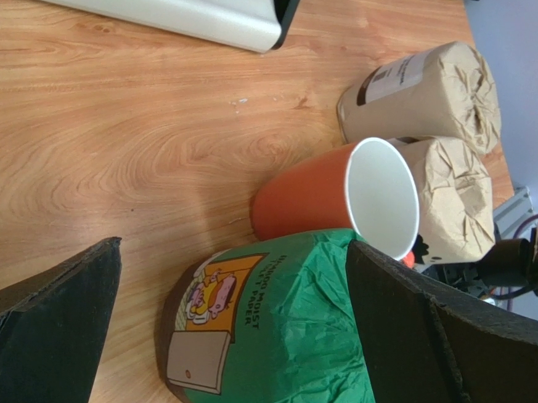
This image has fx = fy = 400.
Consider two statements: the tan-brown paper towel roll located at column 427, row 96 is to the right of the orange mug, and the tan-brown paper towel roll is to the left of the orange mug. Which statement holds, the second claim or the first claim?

the first claim

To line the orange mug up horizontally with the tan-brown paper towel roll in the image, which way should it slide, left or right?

right

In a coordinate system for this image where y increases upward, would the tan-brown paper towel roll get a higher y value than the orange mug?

yes

